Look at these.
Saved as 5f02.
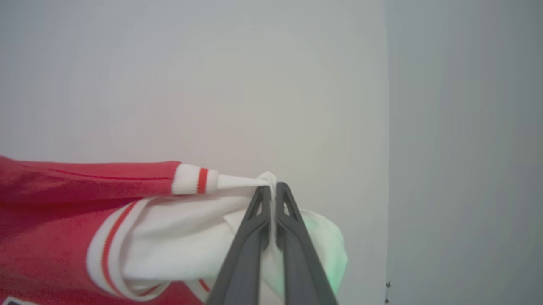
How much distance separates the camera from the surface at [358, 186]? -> It's about 308mm away.
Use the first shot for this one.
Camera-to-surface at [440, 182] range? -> 337mm from the camera.
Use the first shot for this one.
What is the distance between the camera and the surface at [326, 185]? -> I'd say 300mm.
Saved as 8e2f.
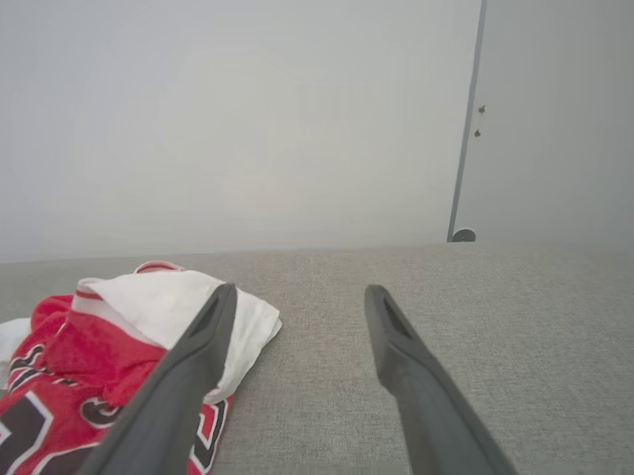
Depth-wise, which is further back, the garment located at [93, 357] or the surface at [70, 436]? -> The garment located at [93, 357] is the more distant one.
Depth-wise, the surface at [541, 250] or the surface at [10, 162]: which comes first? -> The surface at [541, 250], I think.
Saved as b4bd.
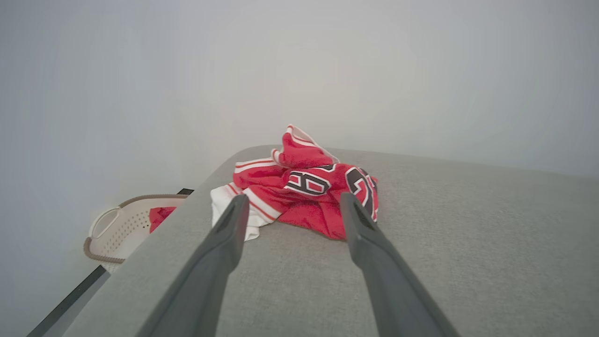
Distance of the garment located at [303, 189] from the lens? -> Roughly 268mm from the viewpoint.
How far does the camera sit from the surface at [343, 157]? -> That's 457mm.
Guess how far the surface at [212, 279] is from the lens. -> Approximately 65mm.
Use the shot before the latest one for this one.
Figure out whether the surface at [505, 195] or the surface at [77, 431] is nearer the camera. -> The surface at [77, 431] is closest.
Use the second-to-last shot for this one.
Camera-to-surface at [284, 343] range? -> I'd estimate 253mm.
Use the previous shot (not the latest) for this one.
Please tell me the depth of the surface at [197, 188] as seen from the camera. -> Estimated at 561mm.
